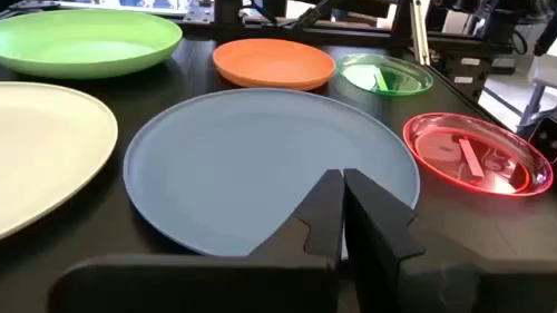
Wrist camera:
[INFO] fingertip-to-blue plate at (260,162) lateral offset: 5.5 cm to the left
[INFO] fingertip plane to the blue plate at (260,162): 21.8 cm
